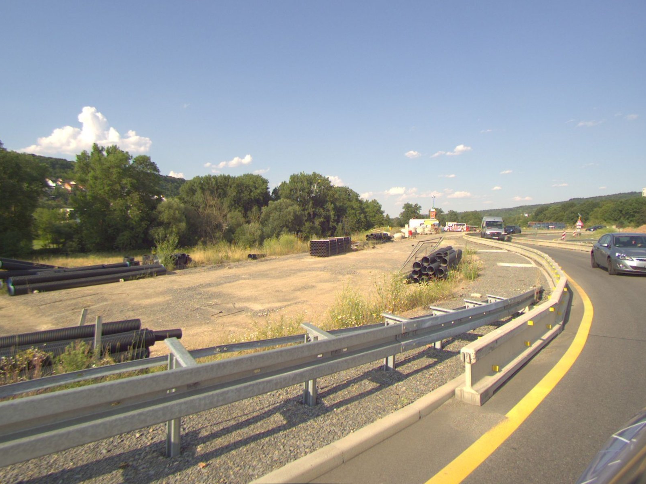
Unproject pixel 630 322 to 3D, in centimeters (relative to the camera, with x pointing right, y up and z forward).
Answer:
(541, -137, 735)

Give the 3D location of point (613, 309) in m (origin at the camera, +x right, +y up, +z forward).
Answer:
(5.95, -1.33, 8.54)

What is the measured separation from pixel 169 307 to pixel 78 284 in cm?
649

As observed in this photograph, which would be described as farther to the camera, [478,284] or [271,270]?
[271,270]

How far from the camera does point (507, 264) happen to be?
17.9 meters

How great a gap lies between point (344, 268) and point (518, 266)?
24.6 feet

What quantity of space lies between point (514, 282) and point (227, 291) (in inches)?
371

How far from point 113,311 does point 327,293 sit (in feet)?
21.8

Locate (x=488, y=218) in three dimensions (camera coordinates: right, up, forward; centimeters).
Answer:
(1794, 252, 4462)

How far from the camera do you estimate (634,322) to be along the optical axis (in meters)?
7.31

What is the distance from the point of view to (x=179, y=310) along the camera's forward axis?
11.3m

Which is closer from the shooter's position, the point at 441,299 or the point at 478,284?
the point at 441,299

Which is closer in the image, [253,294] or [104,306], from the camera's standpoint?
[104,306]

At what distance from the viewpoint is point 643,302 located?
940 cm

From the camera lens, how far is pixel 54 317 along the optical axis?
10784 mm

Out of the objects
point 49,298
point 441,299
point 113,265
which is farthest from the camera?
point 113,265

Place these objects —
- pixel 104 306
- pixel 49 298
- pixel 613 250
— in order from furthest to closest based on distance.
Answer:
pixel 613 250
pixel 49 298
pixel 104 306

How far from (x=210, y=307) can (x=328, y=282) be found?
220 inches

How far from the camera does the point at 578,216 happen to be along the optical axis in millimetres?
64237

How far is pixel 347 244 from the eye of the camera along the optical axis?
30.9 meters

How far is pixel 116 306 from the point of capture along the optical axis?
1191 cm

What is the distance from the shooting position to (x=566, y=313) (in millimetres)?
7553

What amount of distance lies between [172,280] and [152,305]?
5011 millimetres
